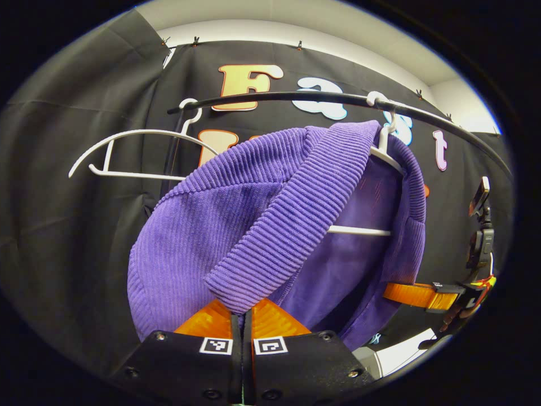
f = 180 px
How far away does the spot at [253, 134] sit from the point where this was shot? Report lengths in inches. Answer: 22.7 inches
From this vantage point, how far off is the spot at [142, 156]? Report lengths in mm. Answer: 587 millimeters
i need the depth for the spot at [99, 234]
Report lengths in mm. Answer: 424 millimeters
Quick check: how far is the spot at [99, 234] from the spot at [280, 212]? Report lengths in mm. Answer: 712 millimeters
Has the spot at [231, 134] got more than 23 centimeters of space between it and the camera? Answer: yes
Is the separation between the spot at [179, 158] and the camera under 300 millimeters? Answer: no
